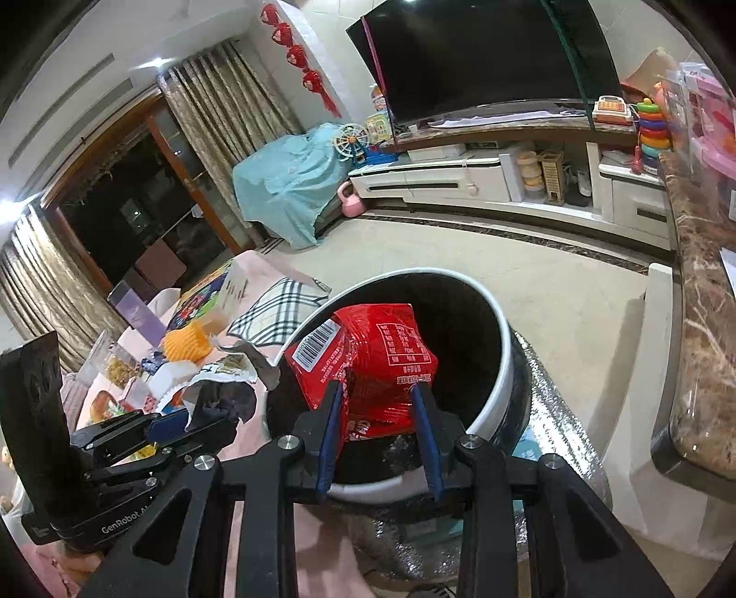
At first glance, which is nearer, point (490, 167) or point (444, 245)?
point (490, 167)

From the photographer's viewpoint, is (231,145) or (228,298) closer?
(228,298)

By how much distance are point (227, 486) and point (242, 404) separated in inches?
3.97

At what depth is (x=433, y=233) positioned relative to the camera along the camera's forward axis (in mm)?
1346

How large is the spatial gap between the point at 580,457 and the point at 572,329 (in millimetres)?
470

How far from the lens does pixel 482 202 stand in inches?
45.06

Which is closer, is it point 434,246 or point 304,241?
point 434,246

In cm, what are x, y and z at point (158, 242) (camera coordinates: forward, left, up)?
(294.9, 294.2, 100.9)

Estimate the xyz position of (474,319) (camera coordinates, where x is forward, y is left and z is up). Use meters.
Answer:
(0.224, -0.083, -0.003)

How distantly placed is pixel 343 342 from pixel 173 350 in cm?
37.7

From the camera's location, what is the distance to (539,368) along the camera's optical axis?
17.81 inches

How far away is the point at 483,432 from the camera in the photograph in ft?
0.44

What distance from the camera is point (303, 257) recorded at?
1.87 metres

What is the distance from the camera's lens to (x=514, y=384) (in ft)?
0.52

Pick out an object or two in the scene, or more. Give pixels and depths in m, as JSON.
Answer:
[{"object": "red snack packet", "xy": [368, 359], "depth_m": 0.127}]

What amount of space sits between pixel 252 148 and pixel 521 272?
2589 millimetres

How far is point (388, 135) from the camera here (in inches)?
57.44

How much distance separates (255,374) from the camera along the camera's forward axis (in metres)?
0.16
